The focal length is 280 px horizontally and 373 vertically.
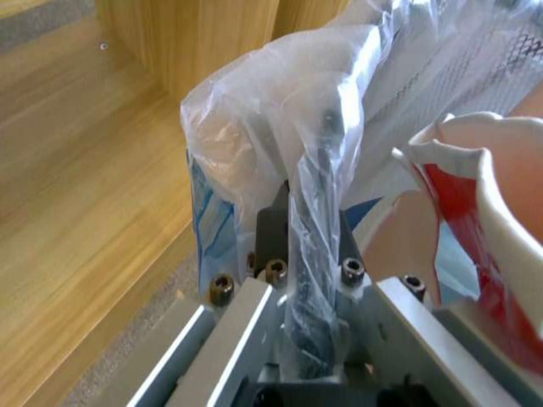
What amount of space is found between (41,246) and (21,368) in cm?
10.6

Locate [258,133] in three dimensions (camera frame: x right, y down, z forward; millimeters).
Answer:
(-5, -27, 139)

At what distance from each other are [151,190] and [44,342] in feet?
0.606

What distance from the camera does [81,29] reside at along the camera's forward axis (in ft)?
1.631

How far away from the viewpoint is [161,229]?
39.1 cm

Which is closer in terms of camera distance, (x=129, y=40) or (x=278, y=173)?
(x=278, y=173)

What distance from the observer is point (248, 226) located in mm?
139

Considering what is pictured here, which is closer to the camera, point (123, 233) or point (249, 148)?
point (249, 148)

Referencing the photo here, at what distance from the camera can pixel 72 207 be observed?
1.199 ft

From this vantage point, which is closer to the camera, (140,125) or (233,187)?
(233,187)

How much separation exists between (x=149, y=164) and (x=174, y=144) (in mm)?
51

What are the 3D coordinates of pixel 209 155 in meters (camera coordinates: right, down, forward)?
(-0.032, -0.019, 0.145)

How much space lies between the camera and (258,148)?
0.458 ft

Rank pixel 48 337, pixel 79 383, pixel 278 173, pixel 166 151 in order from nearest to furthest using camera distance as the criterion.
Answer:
pixel 278 173 < pixel 48 337 < pixel 79 383 < pixel 166 151

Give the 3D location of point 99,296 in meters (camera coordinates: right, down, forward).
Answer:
(-0.206, 0.084, 0.332)

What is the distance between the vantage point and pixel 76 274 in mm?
333

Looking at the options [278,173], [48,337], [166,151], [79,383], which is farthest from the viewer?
[166,151]

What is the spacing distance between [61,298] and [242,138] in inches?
12.13

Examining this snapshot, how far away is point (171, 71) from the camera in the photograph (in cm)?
48.5

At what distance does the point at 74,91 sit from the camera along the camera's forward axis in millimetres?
441

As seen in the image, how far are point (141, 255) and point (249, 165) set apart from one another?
28.7 cm

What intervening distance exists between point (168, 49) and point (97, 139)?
0.528 feet

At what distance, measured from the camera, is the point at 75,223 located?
1.172ft
